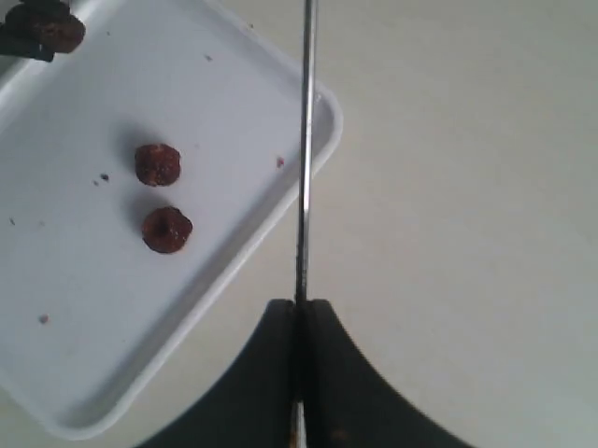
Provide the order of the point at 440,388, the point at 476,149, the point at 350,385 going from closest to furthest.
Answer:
the point at 350,385, the point at 440,388, the point at 476,149

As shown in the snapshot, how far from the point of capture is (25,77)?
300 millimetres

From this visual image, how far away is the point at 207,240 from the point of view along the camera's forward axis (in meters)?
0.283

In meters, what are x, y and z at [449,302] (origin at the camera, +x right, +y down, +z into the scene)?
(0.090, 0.057, 0.273)

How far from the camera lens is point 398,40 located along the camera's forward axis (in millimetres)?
305

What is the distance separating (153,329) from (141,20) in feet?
0.662

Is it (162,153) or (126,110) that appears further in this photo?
(126,110)

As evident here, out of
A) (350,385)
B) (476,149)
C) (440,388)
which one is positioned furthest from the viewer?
(476,149)

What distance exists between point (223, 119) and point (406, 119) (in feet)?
0.385

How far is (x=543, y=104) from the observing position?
294 mm

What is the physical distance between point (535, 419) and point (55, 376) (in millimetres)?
276

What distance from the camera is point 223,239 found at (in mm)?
283

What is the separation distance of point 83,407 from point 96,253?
0.290 ft

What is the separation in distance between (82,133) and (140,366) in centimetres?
14.9

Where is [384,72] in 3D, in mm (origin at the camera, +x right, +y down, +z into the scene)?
(57, -87, 301)

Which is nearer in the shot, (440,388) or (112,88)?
(440,388)

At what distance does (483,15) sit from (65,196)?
0.962 ft

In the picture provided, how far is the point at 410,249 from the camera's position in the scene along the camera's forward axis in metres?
0.280

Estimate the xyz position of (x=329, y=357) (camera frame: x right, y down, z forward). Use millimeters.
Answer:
(6, 29, 87)

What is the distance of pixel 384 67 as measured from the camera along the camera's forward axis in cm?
30.2

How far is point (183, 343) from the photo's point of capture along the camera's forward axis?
27.4 centimetres

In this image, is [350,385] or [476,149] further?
[476,149]

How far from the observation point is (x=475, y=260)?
0.277 m
